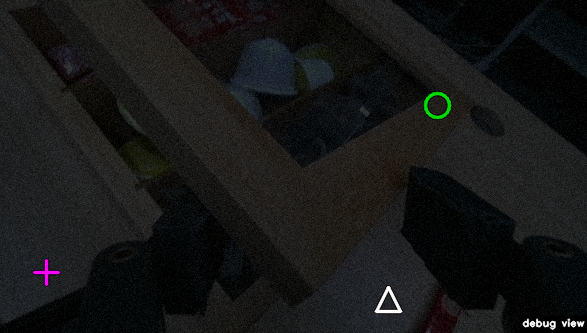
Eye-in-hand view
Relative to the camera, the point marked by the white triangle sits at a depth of 22.0 centimetres.
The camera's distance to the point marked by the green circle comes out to 19.8 centimetres.
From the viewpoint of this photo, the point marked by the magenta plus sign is 17.3 centimetres away.
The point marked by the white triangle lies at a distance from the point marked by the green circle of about 14.2 centimetres.
